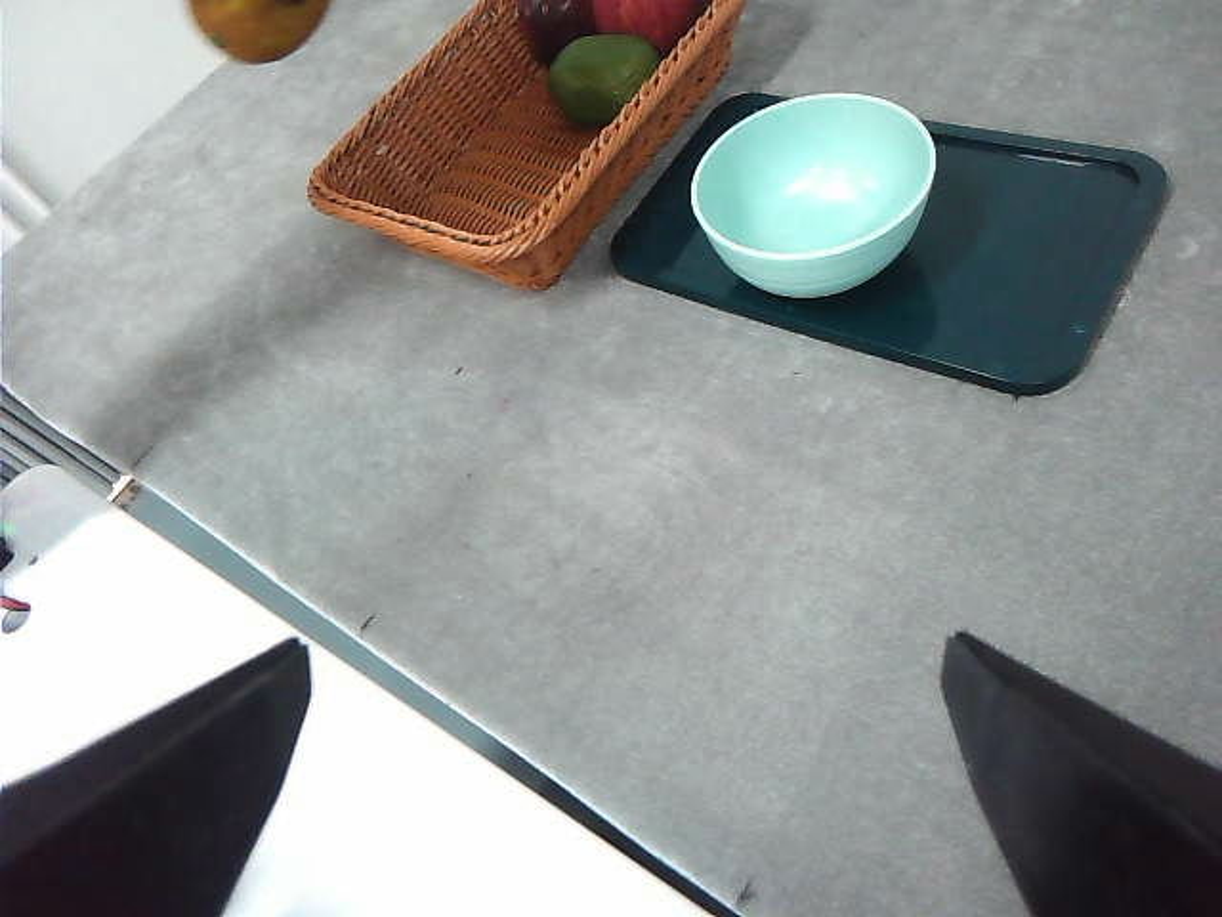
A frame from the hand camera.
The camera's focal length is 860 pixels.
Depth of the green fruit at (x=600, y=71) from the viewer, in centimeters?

The camera is 53.4 cm from the green fruit at (x=600, y=71).

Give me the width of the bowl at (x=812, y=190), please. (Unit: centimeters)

Probably around 11.7 cm.

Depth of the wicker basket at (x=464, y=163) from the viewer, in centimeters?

I'd say 60.6 cm.

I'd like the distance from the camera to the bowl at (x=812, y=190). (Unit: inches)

That's 19.0 in.

